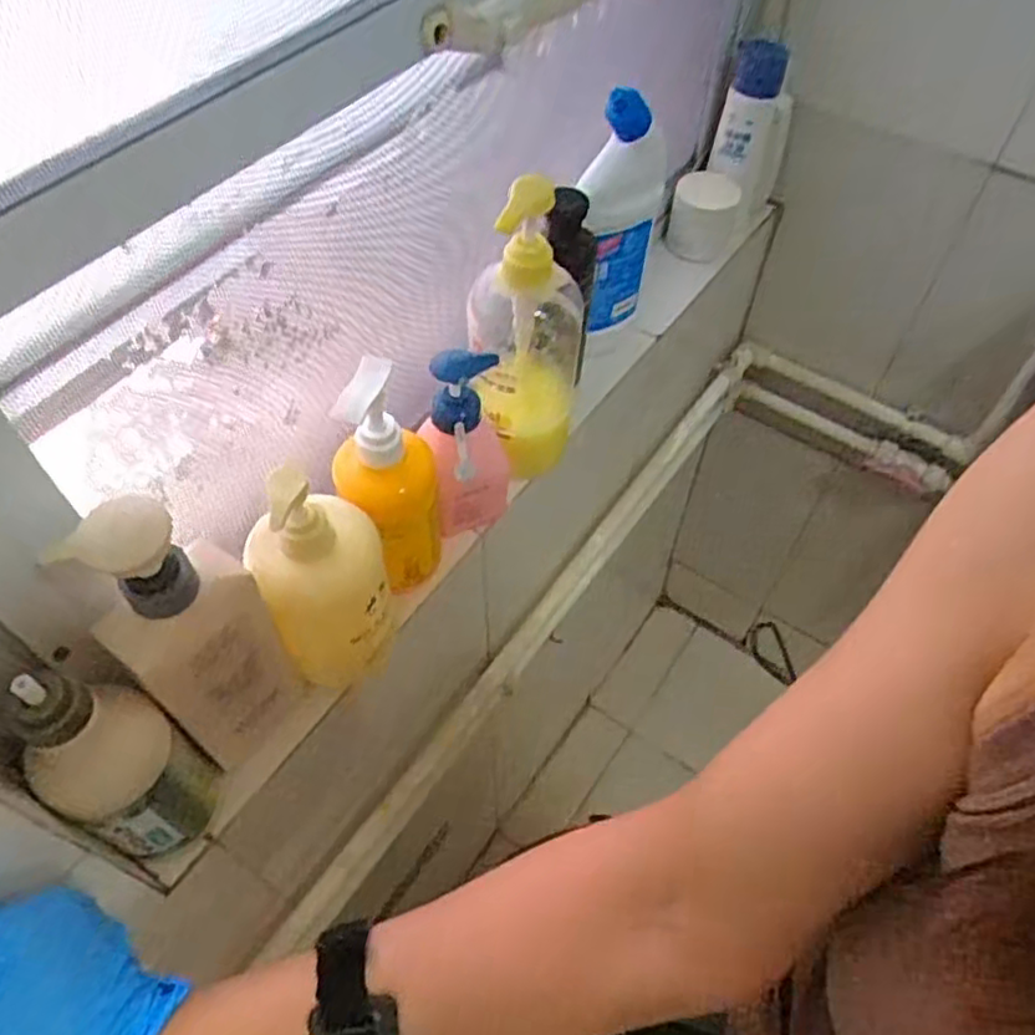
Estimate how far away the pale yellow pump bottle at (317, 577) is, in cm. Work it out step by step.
Edge pixels: (272, 471), (370, 669)
Real size ≈ 14.3 cm
Size in pixels = sqrt((370 - 272)^2 + (669 - 471)^2) = 221 px
Focal length ≈ 790 px
Distance from the camera = focal length * real size / size in pixels = 790 * 14.3 / 221 = 51.1 cm
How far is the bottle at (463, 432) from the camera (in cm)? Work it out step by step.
Edge pixels: (453, 349), (471, 531)
Real size ≈ 14.1 cm
Size in pixels = sqrt((471 - 453)^2 + (531 - 349)^2) = 183 px
Distance from the camera = focal length * real size / size in pixels = 790 * 14.1 / 183 = 60.9 cm
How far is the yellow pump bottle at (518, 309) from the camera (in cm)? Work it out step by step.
Edge pixels: (524, 174), (524, 481)
Real size ≈ 23.2 cm
Size in pixels = 481 - 174 = 307 px
Distance from the camera = focal length * real size / size in pixels = 790 * 23.2 / 307 = 59.7 cm
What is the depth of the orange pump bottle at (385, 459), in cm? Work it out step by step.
Edge pixels: (343, 389), (430, 577)
Real size ≈ 14.1 cm
Size in pixels = sqrt((430 - 343)^2 + (577 - 389)^2) = 207 px
Distance from the camera = focal length * real size / size in pixels = 790 * 14.1 / 207 = 53.8 cm
